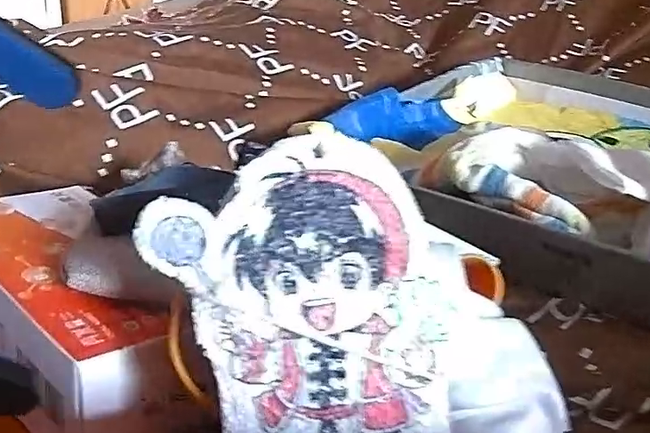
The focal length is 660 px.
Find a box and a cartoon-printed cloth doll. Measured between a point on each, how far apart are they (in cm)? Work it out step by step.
Box: at (113, 396), depth ≈ 17.0 cm
Cartoon-printed cloth doll: at (321, 312), depth ≈ 14.4 cm
Difference across the image ≈ 6.7 cm
Depth difference = 17.0 − 14.4 = 2.6 cm
Total distance = √(difference across the image² + depth difference²) = √(6.7² + 2.6²) = 7.2 cm
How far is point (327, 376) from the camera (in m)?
0.14
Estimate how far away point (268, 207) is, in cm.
14.4
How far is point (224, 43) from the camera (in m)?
0.44
